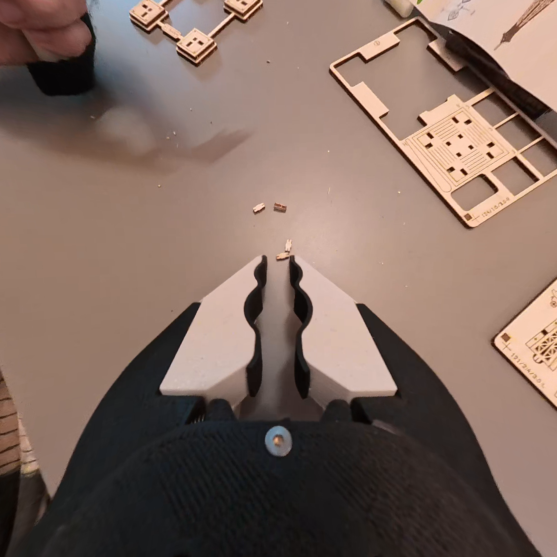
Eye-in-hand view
Q1. quick q: the table seen at 150,241 under 0.4 m from the cam?
A1. Yes

Q2. What is the depth separation between the spot at pixel 552,428 and the spot at pixel 14,51, the farther of the two? Answer in a sentence.
A2. The depth offset of the spot at pixel 14,51 relative to the spot at pixel 552,428 is 0.03 m.

Q3. What's the camera's distance to the punched wooden sheet seen at 452,144? Answer in a sentence.
A3. The depth of the punched wooden sheet seen at 452,144 is 0.17 m.

Q4. what is distance of the spot at pixel 302,316 to the camera
Answer in a sentence.
A4. In camera coordinates, the spot at pixel 302,316 has a depth of 0.10 m.

Q5. Work out how far the spot at pixel 440,92 is from the table seen at 150,241. Answer in a sentence.
A5. The straight-line distance between the spot at pixel 440,92 and the table seen at 150,241 is 0.24 m.

Q6. What's the depth of the spot at pixel 536,30 in this frame? Answer in a sentence.
A6. Seen from the camera, the spot at pixel 536,30 lies at a depth of 0.15 m.

Q7. Looking at this photo, would you say the spot at pixel 324,53 is nearer to the camera than the spot at pixel 150,229?
A7. No

